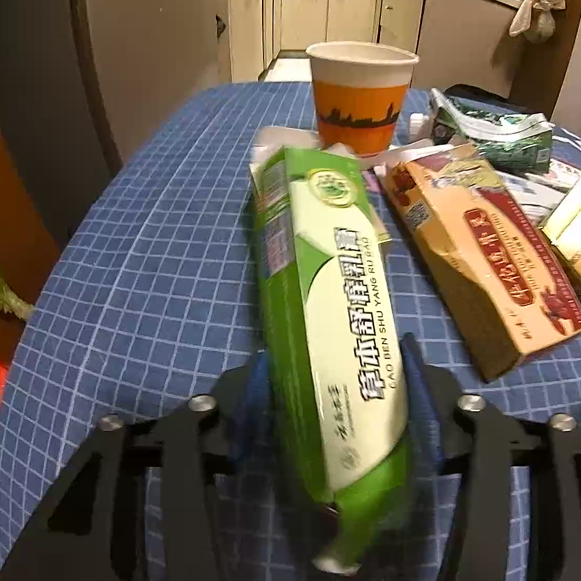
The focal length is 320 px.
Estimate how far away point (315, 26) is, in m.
2.185
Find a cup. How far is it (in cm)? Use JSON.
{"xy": [361, 80], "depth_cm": 17.7}
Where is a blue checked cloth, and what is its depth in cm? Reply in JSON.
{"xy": [145, 310], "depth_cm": 14.2}
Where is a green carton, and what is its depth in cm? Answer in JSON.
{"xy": [329, 321], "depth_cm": 9.7}
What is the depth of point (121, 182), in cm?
21.5
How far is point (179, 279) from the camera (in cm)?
15.6
